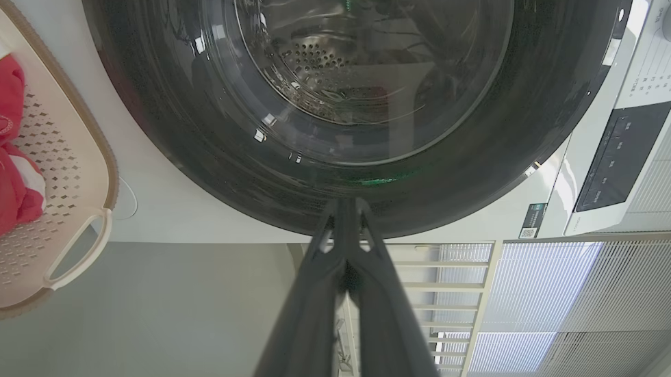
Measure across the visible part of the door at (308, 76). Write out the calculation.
Actual size ≈ 46.5 cm
Opposite edges: (109, 76), (597, 76)
Size in pixels = 597 − 109 = 488 px
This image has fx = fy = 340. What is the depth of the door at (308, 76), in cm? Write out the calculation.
Depth = focal length × actual size / size in pixels = 340 × 46.5 / 488 = 32.4 cm
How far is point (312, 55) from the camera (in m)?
0.38
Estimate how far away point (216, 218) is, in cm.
48.3
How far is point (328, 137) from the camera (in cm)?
40.3
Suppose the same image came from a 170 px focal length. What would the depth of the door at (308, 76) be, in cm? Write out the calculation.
Depth = focal length × actual size / size in pixels = 170 × 46.5 / 488 = 16.2 cm
